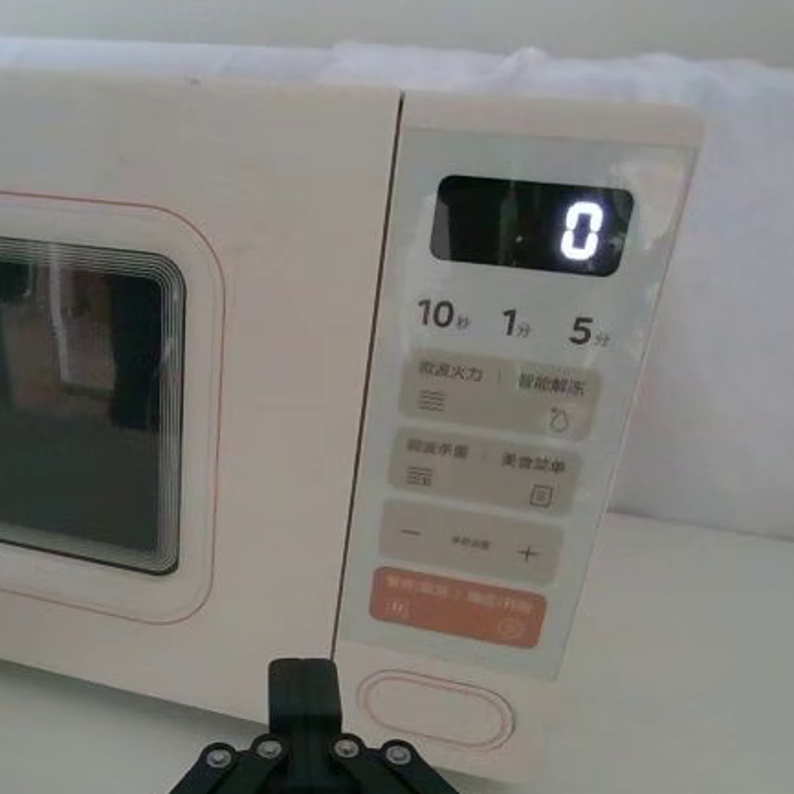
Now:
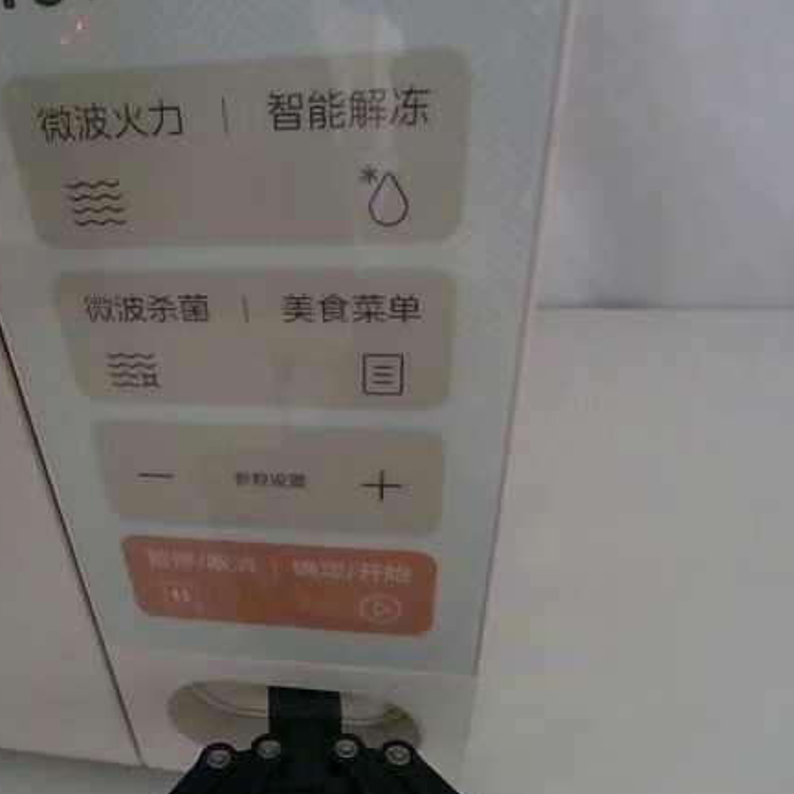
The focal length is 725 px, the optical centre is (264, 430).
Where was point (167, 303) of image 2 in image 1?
[448, 447]
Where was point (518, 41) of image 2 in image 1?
[622, 373]
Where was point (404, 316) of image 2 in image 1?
[556, 470]
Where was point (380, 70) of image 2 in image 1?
[567, 373]
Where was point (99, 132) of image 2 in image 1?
[444, 374]
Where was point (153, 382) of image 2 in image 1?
[427, 483]
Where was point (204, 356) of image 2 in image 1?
[457, 475]
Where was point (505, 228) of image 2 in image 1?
[607, 440]
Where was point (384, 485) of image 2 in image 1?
[529, 553]
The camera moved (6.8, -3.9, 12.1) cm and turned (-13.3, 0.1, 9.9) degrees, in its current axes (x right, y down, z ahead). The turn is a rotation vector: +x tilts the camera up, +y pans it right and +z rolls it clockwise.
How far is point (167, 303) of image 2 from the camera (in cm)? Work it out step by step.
Same point in image 1: (448, 447)
Lens distortion: small
Corrected for the turn = (448, 447) rotated by (13.3, -0.1, -9.9) degrees = (437, 244)
Disparity in x = 437 - 167 = 270 px
Pixels from centre = 437 - 264 = 173 px
Depth = (focal length · move right - pixels from centre · move ahead) / disparity = (725 · 6.8 - 173 · 12.1) / 270 = (4930 - 2093.3) / 270 = 2836.7 / 270 = 10.5 cm
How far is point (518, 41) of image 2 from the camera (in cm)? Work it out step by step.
Same point in image 1: (622, 373)
Lens distortion: small
Corrected for the turn = (622, 373) rotated by (13.3, -0.1, -9.9) degrees = (610, 132)
Disparity in x = 610 - 518 = 92 px
Pixels from centre = 610 - 264 = 346 px
Depth = (focal length · move right - pixels from centre · move ahead) / disparity = (725 · 6.8 - 346 · 12.1) / 92 = (4930 - 4186.6) / 92 = 743.4 / 92 = 8.1 cm
